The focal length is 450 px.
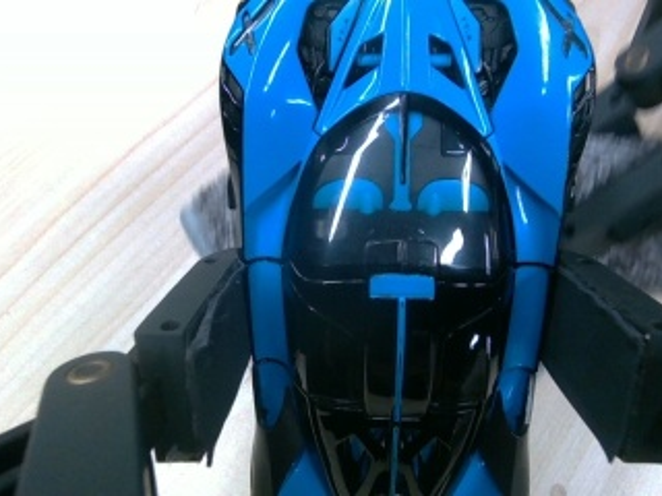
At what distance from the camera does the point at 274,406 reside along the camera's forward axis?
0.284ft

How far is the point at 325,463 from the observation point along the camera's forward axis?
0.279 feet

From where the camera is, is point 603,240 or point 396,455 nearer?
point 396,455

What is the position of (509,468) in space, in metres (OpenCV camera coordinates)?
(0.035, 0.043, 0.086)

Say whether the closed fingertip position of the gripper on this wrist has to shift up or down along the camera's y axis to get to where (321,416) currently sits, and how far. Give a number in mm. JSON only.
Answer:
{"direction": "down", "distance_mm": 23}

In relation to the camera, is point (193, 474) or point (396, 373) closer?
point (396, 373)

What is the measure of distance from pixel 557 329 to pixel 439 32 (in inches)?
2.27

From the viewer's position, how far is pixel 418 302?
0.246ft

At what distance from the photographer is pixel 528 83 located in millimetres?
76

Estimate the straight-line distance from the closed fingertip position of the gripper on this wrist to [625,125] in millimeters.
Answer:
76

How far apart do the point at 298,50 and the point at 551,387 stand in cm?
16.0

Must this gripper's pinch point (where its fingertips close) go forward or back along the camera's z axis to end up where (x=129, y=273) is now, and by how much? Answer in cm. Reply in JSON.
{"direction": "forward", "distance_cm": 7.1}

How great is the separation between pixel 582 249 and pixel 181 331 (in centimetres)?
10.3

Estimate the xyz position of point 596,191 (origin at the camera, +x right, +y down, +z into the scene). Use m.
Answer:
(0.068, -0.015, 0.112)

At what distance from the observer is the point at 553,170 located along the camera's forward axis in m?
0.078

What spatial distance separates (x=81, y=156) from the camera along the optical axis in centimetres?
20.0

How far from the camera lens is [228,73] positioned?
8.1 centimetres

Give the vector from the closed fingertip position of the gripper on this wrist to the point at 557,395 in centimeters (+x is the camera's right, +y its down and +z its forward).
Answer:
(7.5, 5.1, 5.9)

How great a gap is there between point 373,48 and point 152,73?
172 millimetres

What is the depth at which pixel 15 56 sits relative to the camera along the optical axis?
0.707 feet

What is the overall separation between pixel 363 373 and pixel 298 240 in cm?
2.6

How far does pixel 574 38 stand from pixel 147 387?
3.55 inches

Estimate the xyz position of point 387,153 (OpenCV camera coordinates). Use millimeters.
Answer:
(10, -16, 78)

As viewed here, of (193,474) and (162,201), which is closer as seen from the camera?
(193,474)

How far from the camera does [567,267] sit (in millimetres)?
80

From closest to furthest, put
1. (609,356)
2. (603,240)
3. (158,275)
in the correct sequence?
1. (609,356)
2. (603,240)
3. (158,275)

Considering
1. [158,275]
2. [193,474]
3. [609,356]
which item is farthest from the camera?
[158,275]
